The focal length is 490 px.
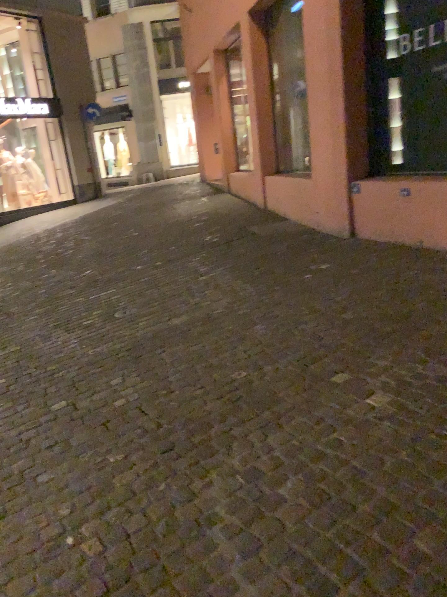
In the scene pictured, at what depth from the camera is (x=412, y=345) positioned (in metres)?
2.97

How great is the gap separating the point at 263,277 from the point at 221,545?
338 centimetres

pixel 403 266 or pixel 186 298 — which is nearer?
pixel 403 266

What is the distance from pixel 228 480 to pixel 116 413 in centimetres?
101

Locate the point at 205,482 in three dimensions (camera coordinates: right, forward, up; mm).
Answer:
(-76, 2121, -820)

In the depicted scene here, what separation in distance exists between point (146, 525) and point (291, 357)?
4.95 ft

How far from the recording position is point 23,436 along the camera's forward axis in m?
2.83

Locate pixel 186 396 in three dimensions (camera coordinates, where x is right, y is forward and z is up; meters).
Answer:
(-0.21, 2.91, -0.62)

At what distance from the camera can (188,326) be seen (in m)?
4.03

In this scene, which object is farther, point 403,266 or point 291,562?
point 403,266

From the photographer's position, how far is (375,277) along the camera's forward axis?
4309mm

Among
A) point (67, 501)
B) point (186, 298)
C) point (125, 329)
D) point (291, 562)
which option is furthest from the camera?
point (186, 298)

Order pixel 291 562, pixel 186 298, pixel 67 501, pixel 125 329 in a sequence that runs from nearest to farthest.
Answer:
pixel 291 562 < pixel 67 501 < pixel 125 329 < pixel 186 298

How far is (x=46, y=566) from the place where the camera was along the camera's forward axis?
1832 mm

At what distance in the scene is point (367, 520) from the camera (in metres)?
1.74

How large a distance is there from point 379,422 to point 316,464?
41 centimetres

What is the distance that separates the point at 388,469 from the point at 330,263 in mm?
3173

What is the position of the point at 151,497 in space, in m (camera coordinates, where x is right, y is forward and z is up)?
(-0.30, 2.10, -0.87)

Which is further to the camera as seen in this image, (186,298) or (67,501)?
(186,298)

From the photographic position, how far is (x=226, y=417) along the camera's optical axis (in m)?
2.61

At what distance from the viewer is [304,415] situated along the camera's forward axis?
8.13 feet

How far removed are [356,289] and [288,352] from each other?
3.92 ft

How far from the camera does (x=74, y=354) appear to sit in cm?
393
